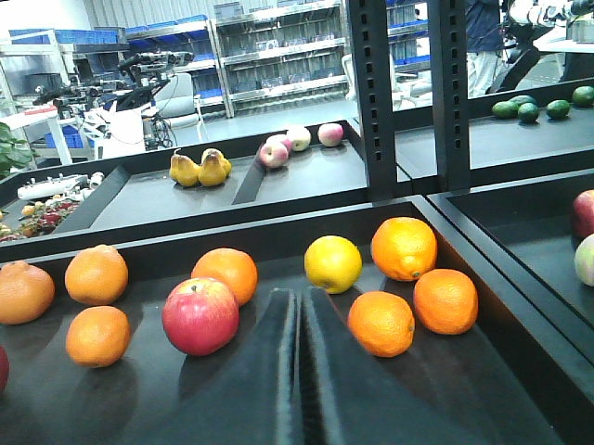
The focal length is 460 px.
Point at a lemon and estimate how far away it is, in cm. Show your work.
Position in the image: (332, 261)
Endpoints: (333, 235), (333, 293)
Size in pixels = 293 − 235 = 58 px
Actual size ≈ 8.3 cm
Distance = focal length × actual size / size in pixels = 460 × 8.3 / 58 = 65.8 cm
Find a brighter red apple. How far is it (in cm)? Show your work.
Position in the image: (200, 310)
Endpoints: (165, 333), (235, 298)
Size in pixels = √((235 − 165)² + (333 − 298)²) = 78 px
Actual size ≈ 9.4 cm
Distance = focal length × actual size / size in pixels = 460 × 9.4 / 78 = 55.4 cm
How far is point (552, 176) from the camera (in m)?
0.791
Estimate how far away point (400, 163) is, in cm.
101.0
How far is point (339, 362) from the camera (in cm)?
8.2
